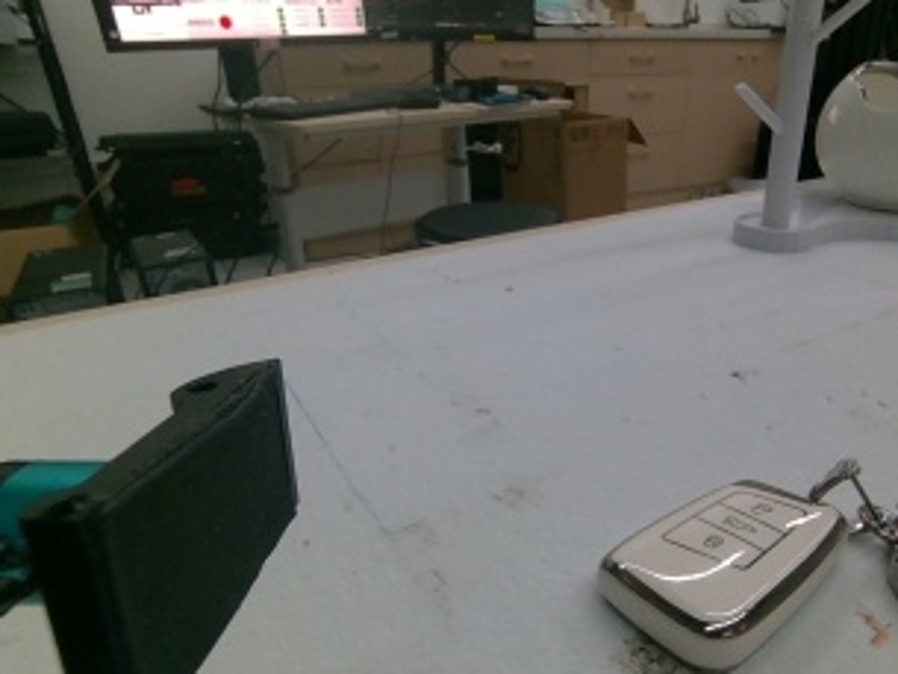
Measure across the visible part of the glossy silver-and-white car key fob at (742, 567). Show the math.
Real span: about 3.8 cm
Edge pixels: (683, 508), (791, 616)
Apparent span = sqrt((791 - 683)^2 + (616 - 508)^2) = 153 px
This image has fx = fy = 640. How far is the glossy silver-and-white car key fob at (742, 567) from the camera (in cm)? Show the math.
Depth = focal length * real span / apparent span = 640 * 3.8 / 153 = 15.9 cm
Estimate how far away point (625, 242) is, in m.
0.48
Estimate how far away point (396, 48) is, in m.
2.31
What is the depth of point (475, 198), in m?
2.41
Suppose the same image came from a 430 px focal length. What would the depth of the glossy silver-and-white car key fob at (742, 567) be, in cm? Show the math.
Depth = focal length * real span / apparent span = 430 * 3.8 / 153 = 10.7 cm
